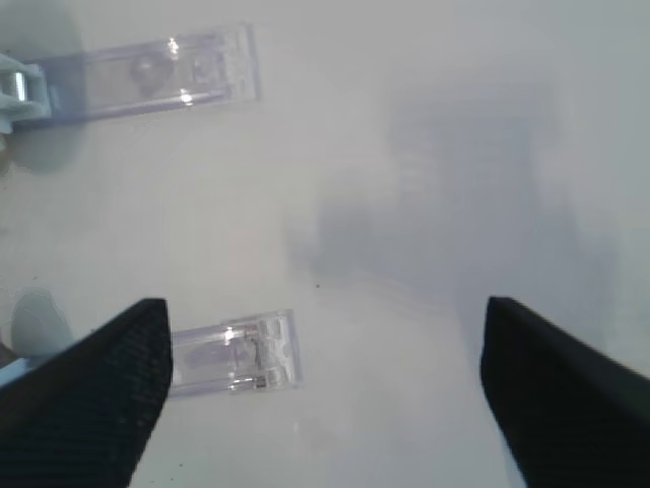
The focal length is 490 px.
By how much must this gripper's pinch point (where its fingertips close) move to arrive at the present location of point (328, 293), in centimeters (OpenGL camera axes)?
(0.1, -0.9, -13.5)

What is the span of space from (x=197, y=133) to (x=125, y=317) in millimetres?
162

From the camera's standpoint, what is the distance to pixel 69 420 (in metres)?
0.078

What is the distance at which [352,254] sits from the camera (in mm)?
255

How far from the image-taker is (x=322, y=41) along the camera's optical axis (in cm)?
24.6

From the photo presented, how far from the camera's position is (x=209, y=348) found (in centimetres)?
26.1

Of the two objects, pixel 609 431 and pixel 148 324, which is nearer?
pixel 609 431

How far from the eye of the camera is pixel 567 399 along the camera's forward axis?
84mm

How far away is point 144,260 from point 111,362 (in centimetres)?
17.4

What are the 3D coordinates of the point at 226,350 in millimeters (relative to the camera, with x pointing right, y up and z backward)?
(-53, -64, -261)

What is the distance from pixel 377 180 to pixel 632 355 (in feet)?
0.526

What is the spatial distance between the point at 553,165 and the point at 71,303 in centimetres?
25.6

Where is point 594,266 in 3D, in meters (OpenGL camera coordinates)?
(0.136, -0.020, -0.255)

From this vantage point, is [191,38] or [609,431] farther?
[191,38]

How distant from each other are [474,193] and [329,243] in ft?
0.256

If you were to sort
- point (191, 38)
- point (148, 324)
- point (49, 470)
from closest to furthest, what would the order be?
point (49, 470) → point (148, 324) → point (191, 38)

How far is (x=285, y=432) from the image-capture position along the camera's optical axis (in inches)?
10.41

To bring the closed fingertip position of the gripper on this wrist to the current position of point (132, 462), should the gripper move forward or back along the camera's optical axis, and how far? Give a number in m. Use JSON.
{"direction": "back", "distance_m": 0.021}

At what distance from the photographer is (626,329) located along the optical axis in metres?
0.258

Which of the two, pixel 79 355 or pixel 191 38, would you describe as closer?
pixel 79 355

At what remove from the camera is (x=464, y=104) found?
0.814ft

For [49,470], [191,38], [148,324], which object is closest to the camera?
[49,470]

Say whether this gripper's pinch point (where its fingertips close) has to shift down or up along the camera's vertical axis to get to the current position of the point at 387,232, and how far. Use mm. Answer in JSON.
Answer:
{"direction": "up", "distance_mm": 23}

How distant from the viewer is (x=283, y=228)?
0.254m

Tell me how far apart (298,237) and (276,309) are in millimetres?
40

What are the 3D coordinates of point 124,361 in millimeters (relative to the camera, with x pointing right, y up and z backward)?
(-39, -26, -97)

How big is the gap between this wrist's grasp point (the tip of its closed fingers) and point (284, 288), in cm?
13.7
